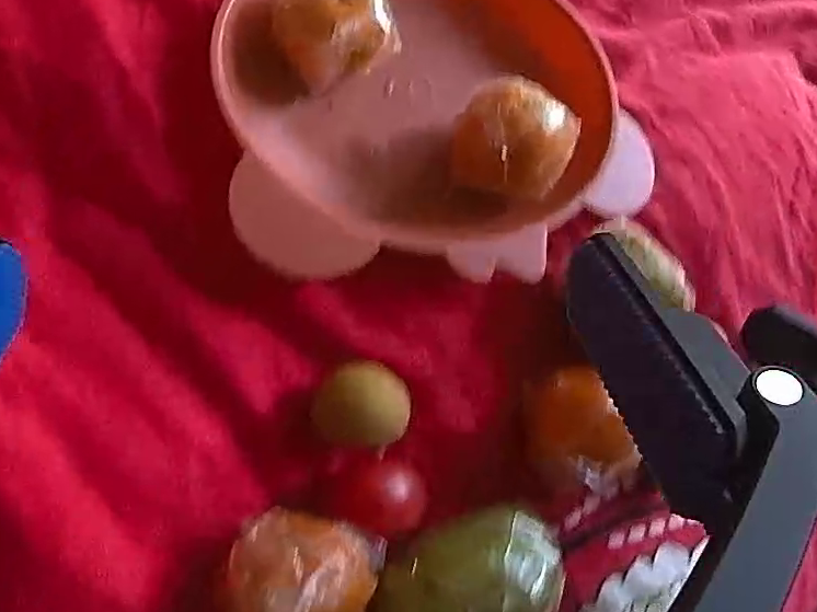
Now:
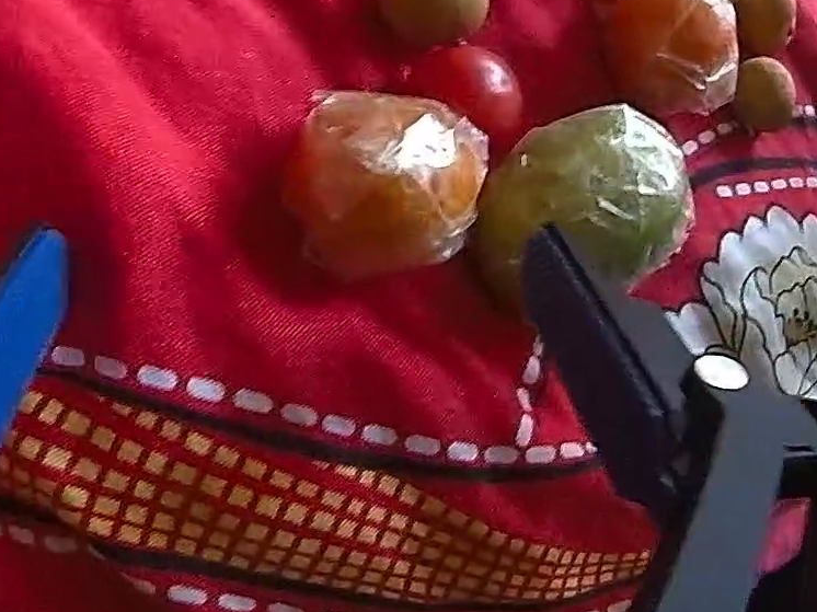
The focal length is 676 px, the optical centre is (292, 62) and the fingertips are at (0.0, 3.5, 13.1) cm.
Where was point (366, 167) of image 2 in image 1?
out of view
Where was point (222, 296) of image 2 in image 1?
out of view
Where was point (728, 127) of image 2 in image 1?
[627, 486]
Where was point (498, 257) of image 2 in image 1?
out of view
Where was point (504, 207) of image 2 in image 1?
[394, 597]
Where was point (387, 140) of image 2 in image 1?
[288, 591]
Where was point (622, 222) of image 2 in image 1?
out of view
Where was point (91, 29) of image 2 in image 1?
[57, 452]
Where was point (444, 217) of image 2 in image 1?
out of view
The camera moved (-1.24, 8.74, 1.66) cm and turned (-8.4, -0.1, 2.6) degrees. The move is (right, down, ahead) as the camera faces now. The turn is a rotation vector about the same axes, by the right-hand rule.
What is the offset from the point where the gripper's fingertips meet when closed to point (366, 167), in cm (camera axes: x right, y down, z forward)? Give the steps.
In image 1: out of view, so can't triangulate
Depth by eye ≈ 11.6 cm
Right of the camera = (x - centre x) × depth / focal length = (366 - 292) × 11.6 / 676 = 1.3 cm
Down from the camera = (y - centre y) × depth / focal length = (167 - 62) × 11.6 / 676 = 1.8 cm
From the fingertips = (right, down, depth) - fingertips = (1.3, 1.8, 11.6) - (0.0, 3.5, 13.1) = (1.3, -1.7, -1.5) cm
Would the fingertips close on that exact spot? no
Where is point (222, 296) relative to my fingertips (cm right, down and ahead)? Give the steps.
In image 1: out of view, so can't triangulate
Depth by eye ≈ 11.8 cm
Right of the camera ≈ -1.3 cm
Down from the camera ≈ 4.3 cm
From the fingertips = (right, down, depth) - fingertips = (-1.3, 4.3, 11.8) - (0.0, 3.5, 13.1) = (-1.3, 0.8, -1.3) cm
Would the fingertips close on that exact spot? yes
